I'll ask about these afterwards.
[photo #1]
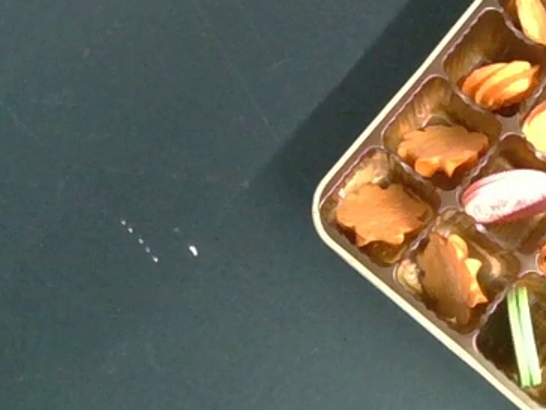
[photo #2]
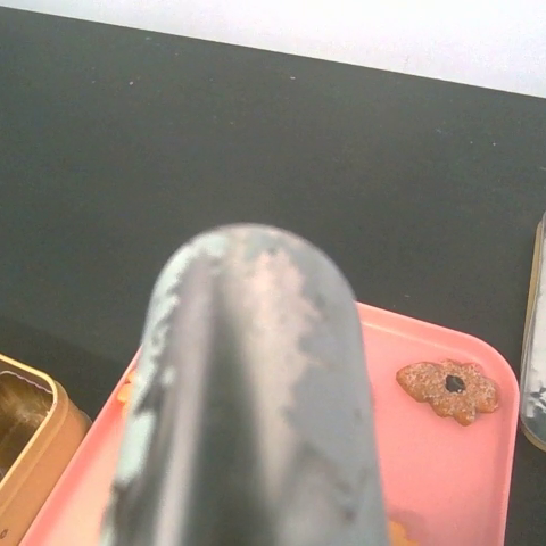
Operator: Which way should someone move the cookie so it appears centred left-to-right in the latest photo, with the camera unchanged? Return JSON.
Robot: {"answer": "left"}
